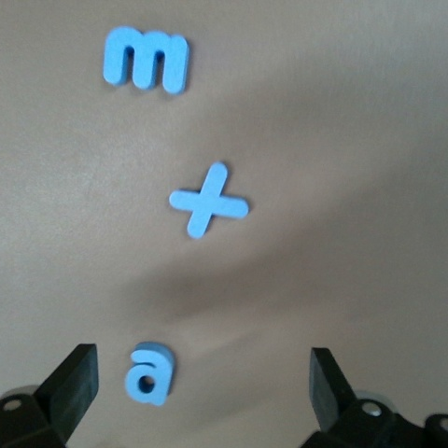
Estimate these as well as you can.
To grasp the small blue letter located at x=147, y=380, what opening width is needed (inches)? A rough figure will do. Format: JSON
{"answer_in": 1}
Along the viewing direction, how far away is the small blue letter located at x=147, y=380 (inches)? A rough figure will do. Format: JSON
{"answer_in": 8}
